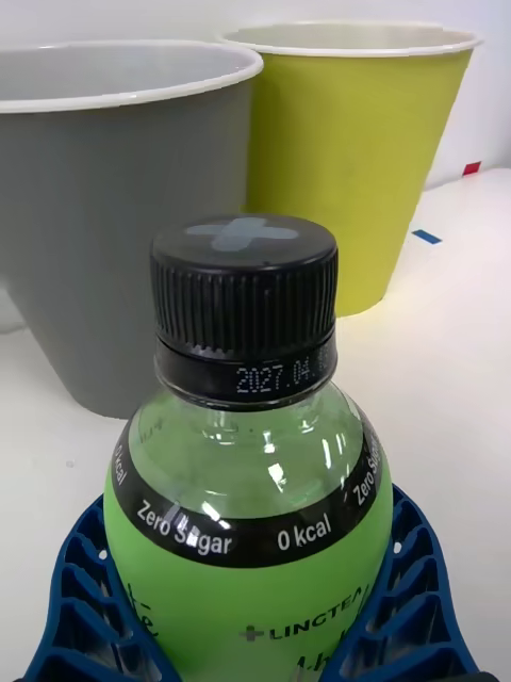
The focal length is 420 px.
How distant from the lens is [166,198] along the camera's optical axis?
0.688ft

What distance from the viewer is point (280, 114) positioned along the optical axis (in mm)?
285

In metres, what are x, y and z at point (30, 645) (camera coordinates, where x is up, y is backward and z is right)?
(-0.159, -0.218, -0.117)

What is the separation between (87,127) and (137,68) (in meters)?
0.179

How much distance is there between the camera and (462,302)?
1.454ft

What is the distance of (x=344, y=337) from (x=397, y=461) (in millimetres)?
139

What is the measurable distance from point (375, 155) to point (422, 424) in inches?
8.16

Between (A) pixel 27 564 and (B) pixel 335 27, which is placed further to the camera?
(B) pixel 335 27

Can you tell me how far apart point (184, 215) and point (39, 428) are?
8.36 inches

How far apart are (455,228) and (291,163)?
14.18 inches

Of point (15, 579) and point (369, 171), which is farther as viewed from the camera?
point (369, 171)

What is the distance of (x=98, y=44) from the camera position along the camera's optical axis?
30.4 cm

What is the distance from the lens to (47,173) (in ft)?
0.594

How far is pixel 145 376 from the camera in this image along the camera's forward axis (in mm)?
292

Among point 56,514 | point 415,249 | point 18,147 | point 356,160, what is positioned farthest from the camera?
point 415,249

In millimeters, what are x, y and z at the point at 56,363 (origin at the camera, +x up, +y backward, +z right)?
(-15, -305, -144)

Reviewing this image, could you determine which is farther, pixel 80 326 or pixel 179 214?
pixel 80 326

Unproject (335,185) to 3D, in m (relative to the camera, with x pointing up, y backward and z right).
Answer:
(0.120, -0.320, 0.063)

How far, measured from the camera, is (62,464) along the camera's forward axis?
11.79 inches

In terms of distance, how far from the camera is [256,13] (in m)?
0.379

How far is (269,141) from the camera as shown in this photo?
0.996 feet

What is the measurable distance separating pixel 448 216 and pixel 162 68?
454 millimetres

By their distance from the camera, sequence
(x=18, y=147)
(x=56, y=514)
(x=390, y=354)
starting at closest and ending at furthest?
(x=18, y=147) < (x=56, y=514) < (x=390, y=354)
